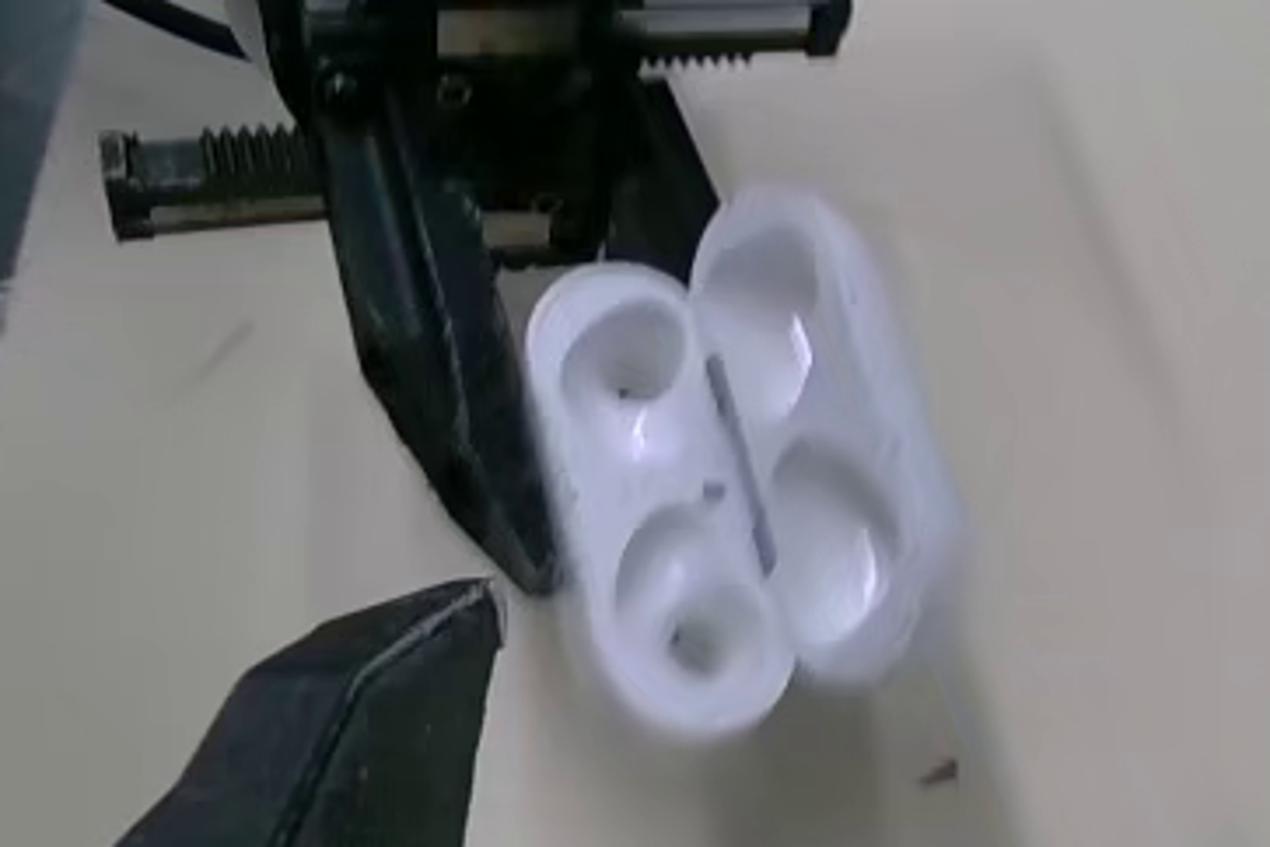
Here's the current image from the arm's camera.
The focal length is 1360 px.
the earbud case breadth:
4.3 cm.
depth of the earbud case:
14.8 cm.
